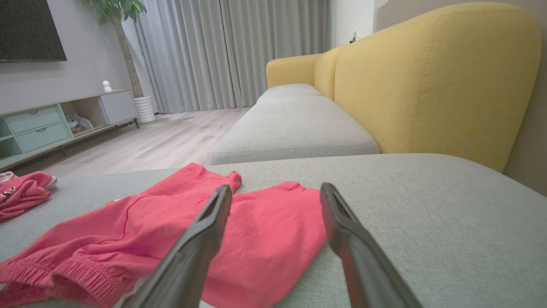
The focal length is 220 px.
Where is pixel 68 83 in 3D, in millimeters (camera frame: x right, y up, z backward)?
(-2188, 751, -2325)

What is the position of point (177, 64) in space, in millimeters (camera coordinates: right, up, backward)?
(-1556, 1446, -3678)

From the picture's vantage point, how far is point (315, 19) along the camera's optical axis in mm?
3388

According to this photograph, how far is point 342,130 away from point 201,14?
359.9 cm

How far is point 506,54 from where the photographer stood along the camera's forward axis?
0.494 m

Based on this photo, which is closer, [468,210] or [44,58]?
[468,210]

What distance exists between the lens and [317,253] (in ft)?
0.699

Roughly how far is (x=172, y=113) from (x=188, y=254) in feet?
14.223

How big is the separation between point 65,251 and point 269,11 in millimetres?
3859

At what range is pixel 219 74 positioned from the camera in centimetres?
371.4

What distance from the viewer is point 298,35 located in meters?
3.466

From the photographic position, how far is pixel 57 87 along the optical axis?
2.203m

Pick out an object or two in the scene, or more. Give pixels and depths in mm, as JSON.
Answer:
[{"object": "shorts", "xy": [165, 227], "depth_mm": 183}]

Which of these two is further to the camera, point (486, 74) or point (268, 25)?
point (268, 25)

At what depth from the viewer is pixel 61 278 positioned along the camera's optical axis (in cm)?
17.1

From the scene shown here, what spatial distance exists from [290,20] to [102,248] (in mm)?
3836

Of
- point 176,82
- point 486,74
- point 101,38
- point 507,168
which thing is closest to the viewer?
point 486,74

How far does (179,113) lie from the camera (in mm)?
3813
